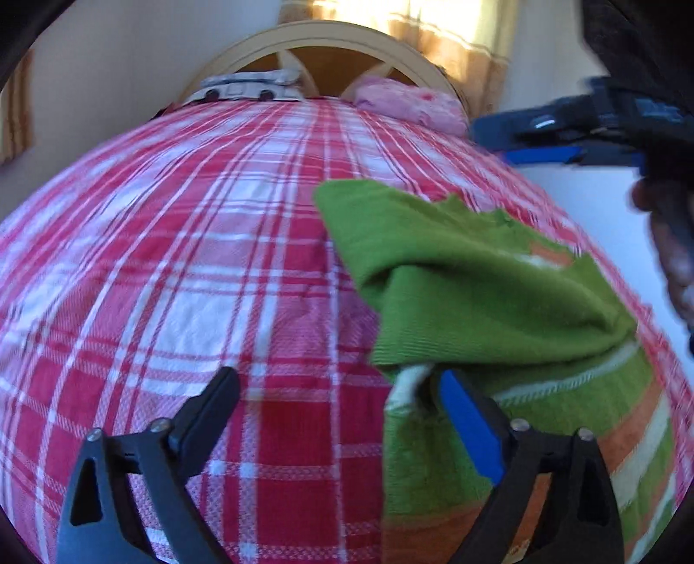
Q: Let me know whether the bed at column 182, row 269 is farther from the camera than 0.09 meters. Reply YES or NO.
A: YES
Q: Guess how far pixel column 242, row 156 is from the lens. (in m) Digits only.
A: 0.303
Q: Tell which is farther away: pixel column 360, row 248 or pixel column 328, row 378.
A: pixel column 360, row 248
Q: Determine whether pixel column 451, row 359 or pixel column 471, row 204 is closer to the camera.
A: pixel column 451, row 359
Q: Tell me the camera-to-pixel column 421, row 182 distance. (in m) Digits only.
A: 0.340
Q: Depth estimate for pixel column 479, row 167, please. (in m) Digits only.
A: 0.550
